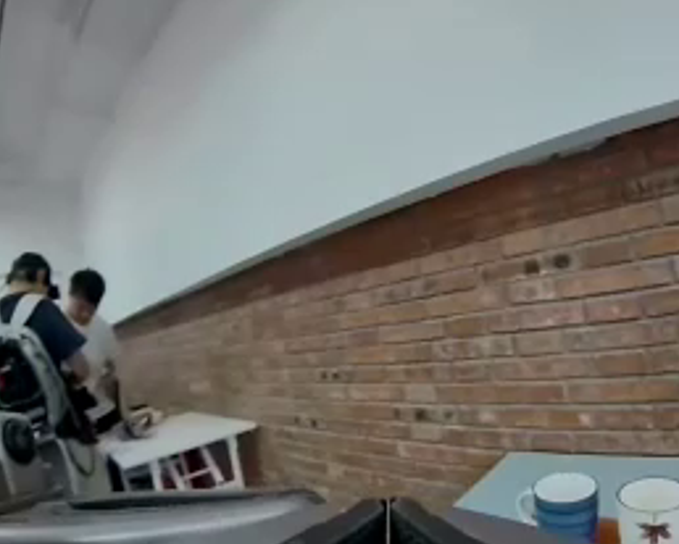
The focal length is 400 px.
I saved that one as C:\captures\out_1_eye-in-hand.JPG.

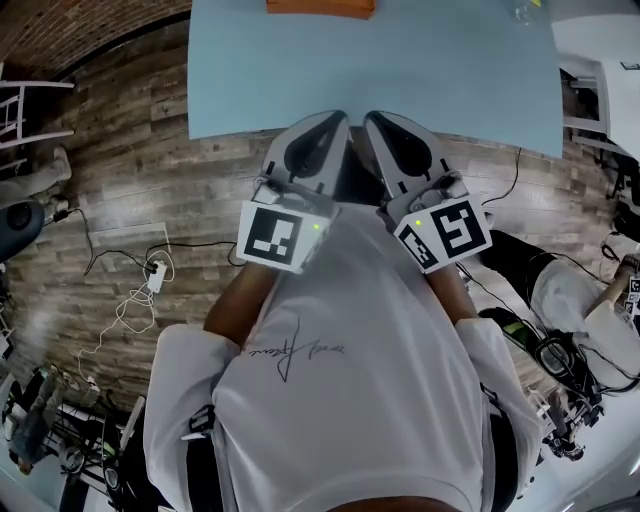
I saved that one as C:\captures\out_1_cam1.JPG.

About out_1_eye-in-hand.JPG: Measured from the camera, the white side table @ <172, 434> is 167.3 cm away.
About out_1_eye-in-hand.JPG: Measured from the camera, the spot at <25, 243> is 329.6 cm away.
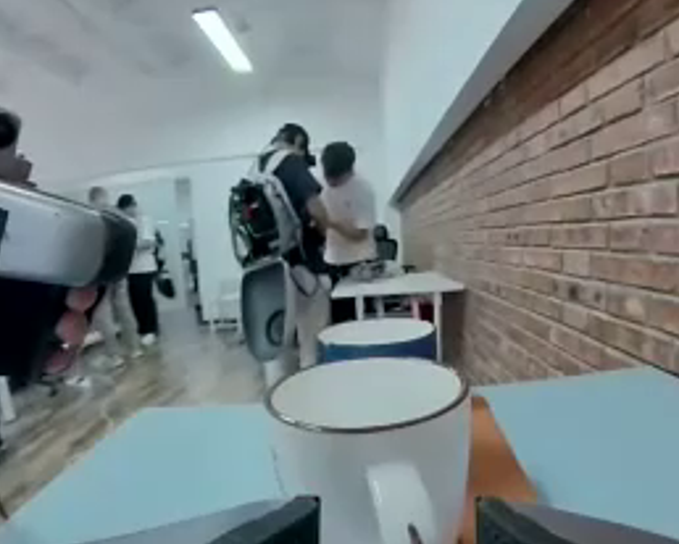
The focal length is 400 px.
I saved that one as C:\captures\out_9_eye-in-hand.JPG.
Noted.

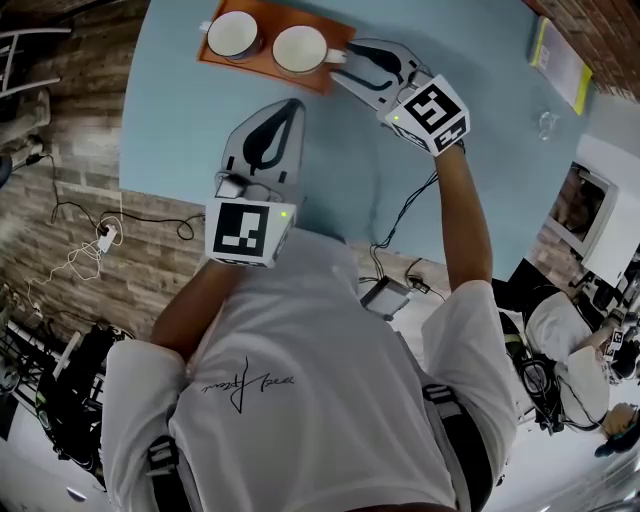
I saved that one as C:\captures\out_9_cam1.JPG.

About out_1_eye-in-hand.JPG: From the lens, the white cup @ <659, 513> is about 26.1 cm away.
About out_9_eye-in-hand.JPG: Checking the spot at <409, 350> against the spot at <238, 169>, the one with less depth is the spot at <409, 350>.
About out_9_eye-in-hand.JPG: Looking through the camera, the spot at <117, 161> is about 417.3 cm away.
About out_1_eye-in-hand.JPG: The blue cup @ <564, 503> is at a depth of 33.6 cm.
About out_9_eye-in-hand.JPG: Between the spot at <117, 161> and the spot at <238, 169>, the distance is 139.2 cm.
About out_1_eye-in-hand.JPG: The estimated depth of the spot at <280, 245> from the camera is 130.3 cm.
